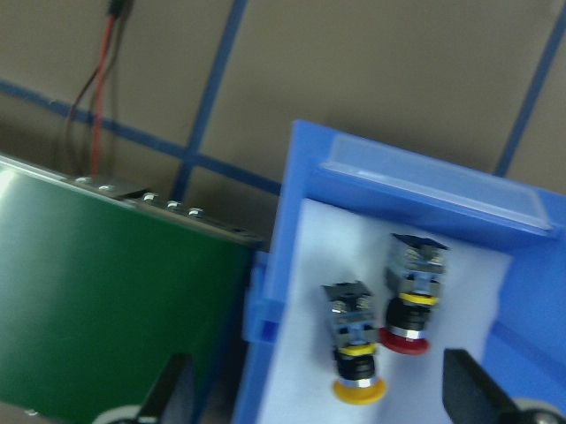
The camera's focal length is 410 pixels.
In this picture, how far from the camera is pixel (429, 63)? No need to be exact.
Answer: 32 cm
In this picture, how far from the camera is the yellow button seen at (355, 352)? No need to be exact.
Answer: 27 cm
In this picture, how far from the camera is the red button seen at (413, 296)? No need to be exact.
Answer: 28 cm
